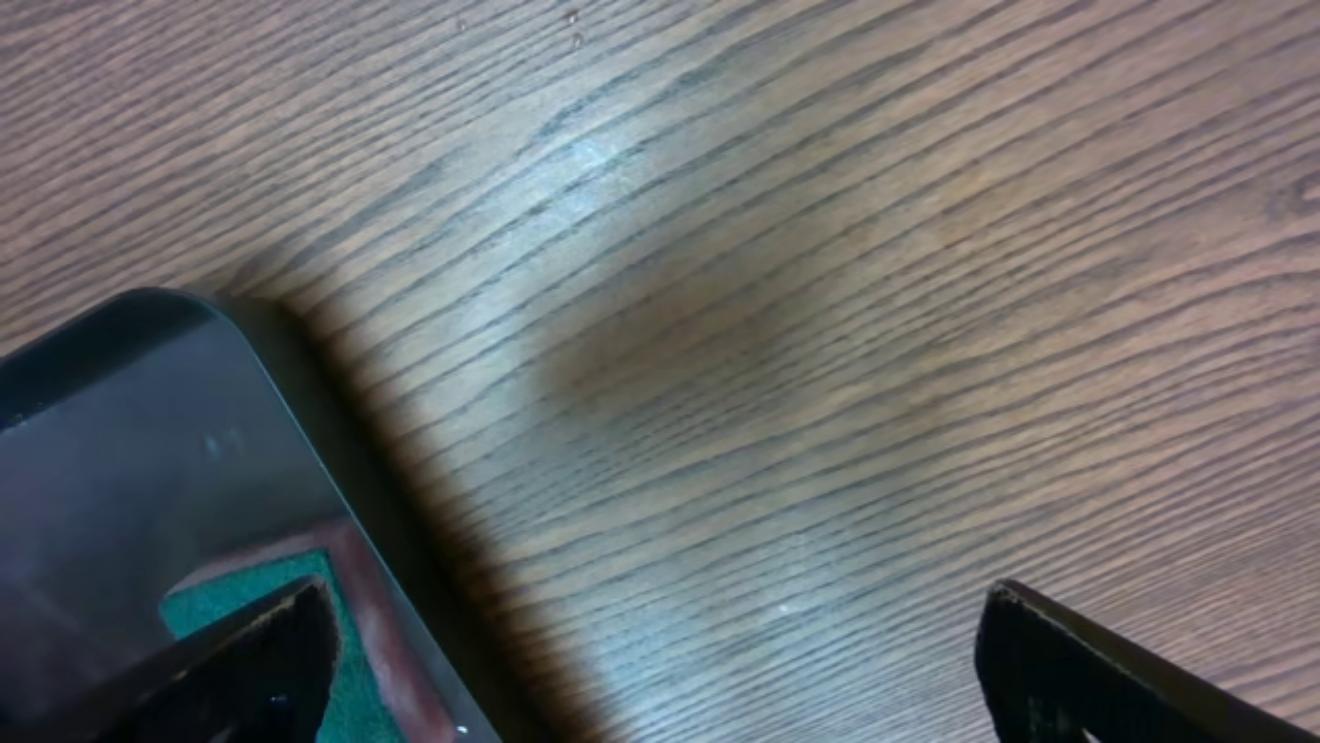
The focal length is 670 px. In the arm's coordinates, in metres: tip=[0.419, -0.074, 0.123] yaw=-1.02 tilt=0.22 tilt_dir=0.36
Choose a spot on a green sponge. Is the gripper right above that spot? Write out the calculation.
Green sponge: pixel (355, 692)
Going straight down, the gripper lands at: (640, 392)
Gap right in the image ~ -0.095 m
Gap up in the image ~ -0.097 m
Image right, in the arm's axes = (cos(yaw), sin(yaw)) = (cos(-1.02), sin(-1.02)) = (0.523, -0.852)
Image up, in the arm's axes = (-sin(yaw), cos(yaw)) = (0.852, 0.523)
Move = gap right * image right + gap up * image up = -0.095 * (0.523, -0.852) + (-0.097) * (0.852, 0.523) = (-0.132, 0.030) m
Goal = tip + move = (0.419, -0.074) + (-0.132, 0.030) = (0.287, -0.044) m
Distance to move = sqrt((-0.132)**2 + 0.030**2) = 0.135 m
Lined up (within 0.02 m)? 0.135 >= 0.02, so no
